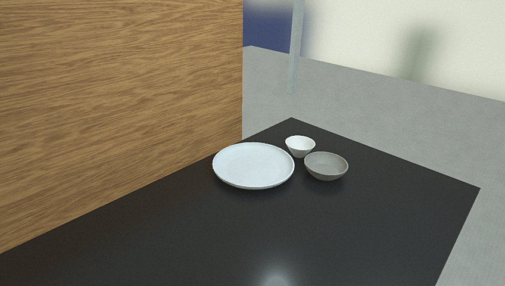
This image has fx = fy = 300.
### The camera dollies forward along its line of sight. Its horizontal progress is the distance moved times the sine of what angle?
61°

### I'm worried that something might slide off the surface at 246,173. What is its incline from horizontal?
0°

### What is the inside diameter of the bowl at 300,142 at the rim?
9.2 cm

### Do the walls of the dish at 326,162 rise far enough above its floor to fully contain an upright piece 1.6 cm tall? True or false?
true

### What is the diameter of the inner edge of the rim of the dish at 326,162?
12.2 cm

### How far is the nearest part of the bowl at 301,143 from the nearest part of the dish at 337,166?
1.1 cm

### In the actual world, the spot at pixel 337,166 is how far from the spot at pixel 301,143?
15.1 cm

